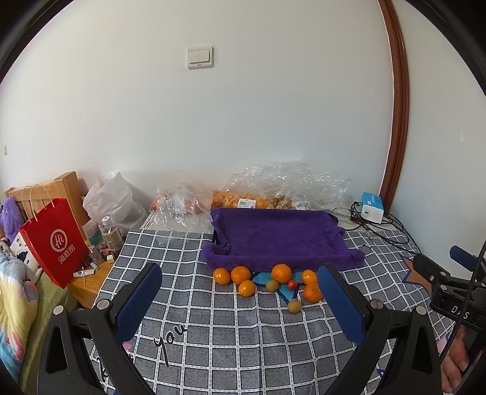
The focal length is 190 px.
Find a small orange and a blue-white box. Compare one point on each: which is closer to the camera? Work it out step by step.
Small orange: pixel (240, 273), depth ~ 35.1 cm
Blue-white box: pixel (372, 206), depth ~ 54.4 cm
Depths: 35.1 < 54.4
Closer: small orange
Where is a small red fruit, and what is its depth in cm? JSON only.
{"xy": [292, 284], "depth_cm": 33.7}
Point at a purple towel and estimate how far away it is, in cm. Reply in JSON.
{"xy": [255, 239], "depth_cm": 47.7}
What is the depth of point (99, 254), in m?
0.565
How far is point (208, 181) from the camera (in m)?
0.678
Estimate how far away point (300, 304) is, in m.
0.291
